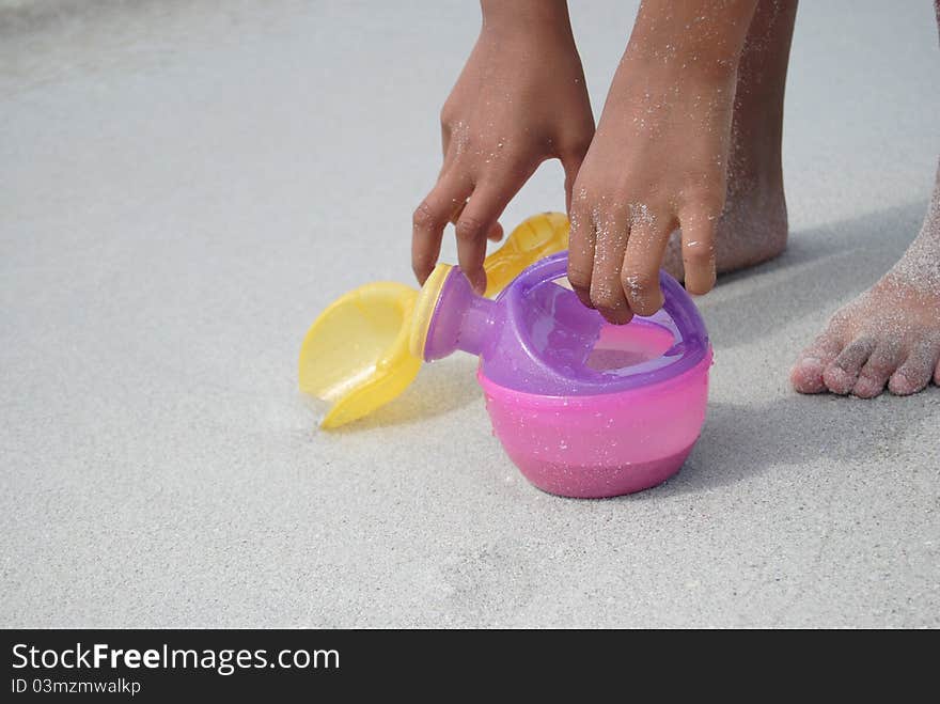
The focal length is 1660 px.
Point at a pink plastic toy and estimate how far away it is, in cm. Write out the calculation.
Location: (580, 380)
Edge pixels: (435, 308), (698, 436)
Apparent span = sqrt((698 - 435)**2 + (436 - 308)**2) = 292 px
Real span ~ 17.6 cm
Distance = focal length * real span / apparent span = 1660 * 17.6 / 292 = 100.1 cm
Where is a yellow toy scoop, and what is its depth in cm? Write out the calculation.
Location: (385, 322)
Edge pixels: (301, 390), (564, 217)
Apparent span = sqrt((564 - 301)**2 + (390 - 217)**2) = 315 px
Real span ~ 22.6 cm
Distance = focal length * real span / apparent span = 1660 * 22.6 / 315 = 119.1 cm
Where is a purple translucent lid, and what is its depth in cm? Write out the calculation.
Location: (565, 335)
Edge pixels: (431, 323), (706, 348)
Apparent span = sqrt((706 - 431)**2 + (348 - 323)**2) = 276 px
Real span ~ 17.0 cm
Distance = focal length * real span / apparent span = 1660 * 17.0 / 276 = 102.2 cm
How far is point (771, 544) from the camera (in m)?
0.964
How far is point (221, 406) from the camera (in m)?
1.184
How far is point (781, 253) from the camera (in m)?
1.339
